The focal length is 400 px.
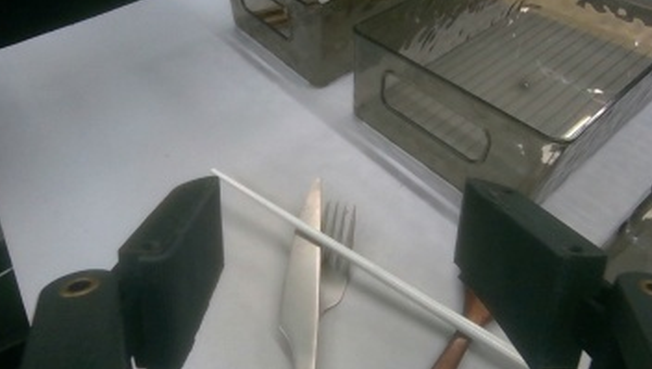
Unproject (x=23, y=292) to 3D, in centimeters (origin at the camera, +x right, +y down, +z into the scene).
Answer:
(-18.9, 6.7, 24.1)

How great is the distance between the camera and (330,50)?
33.1 cm

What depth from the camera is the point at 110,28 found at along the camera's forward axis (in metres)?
0.431

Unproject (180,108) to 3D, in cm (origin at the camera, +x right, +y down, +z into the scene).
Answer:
(-12.7, -6.7, 34.5)

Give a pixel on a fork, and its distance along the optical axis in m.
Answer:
(334, 282), 0.238 m

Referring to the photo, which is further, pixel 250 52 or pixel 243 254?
pixel 250 52

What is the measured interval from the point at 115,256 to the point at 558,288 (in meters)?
0.256

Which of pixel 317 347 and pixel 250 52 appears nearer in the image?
pixel 317 347

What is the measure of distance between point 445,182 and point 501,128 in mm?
71

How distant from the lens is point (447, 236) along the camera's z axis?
258 mm

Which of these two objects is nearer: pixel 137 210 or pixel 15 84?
pixel 137 210

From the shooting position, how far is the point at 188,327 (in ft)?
0.246

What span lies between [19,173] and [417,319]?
1.031 feet

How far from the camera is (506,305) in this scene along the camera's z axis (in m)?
0.085

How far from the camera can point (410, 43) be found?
0.327m

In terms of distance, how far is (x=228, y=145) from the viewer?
31.4cm

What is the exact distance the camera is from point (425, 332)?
221mm

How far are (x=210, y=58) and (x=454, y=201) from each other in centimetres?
26.7

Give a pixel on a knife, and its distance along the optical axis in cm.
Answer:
(302,279), 22.4 cm
